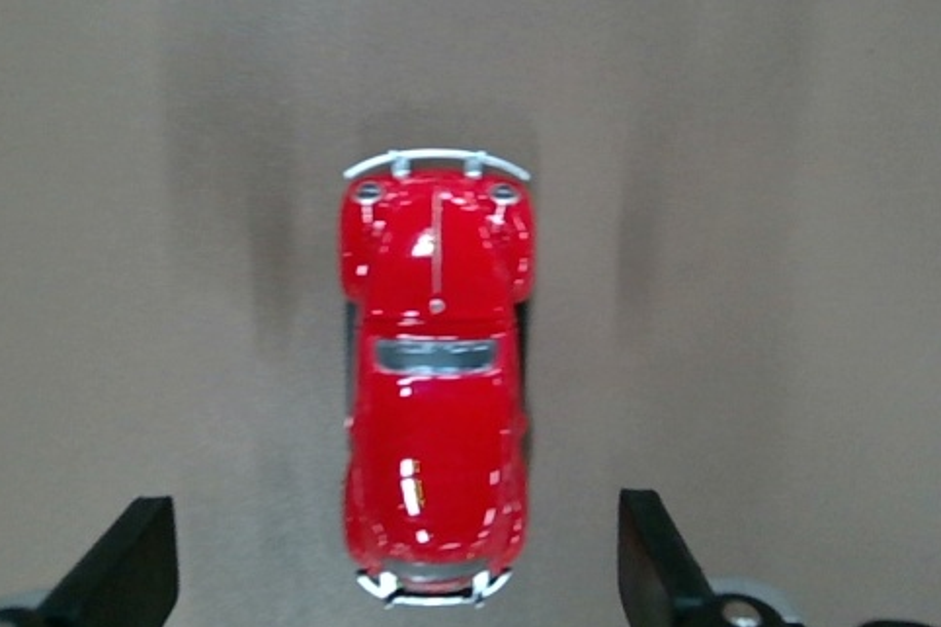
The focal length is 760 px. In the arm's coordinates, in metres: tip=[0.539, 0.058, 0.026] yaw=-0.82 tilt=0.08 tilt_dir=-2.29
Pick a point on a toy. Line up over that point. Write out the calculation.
Toy: at (434, 391)
Where the gripper would land: (402, 500)
Error right in the image ≈ 0.008 m
Error up in the image ≈ 0.024 m
Image right, in the arm's axes = (cos(yaw), sin(yaw)) = (cos(-0.82), sin(-0.82)) = (0.682, -0.731)
Image up, in the arm's axes = (-sin(yaw), cos(yaw)) = (0.731, 0.682)
Move = error right * image right + error up * image up = 0.008 * (0.682, -0.731) + 0.024 * (0.731, 0.682) = (0.023, 0.011) m
Goal = tip + move = (0.539, 0.058) + (0.023, 0.011) = (0.562, 0.069) m
Length of the move = sqrt(0.023^2 + 0.011^2) = 0.025 m
Lined up to begin with (within 0.02 m)? 0.025 >= 0.02, so no
